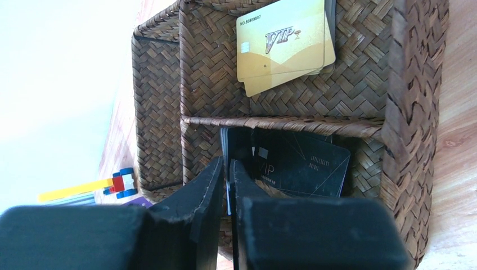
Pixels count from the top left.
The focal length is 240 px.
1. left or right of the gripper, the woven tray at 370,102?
right
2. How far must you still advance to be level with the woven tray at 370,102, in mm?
approx. 41 mm
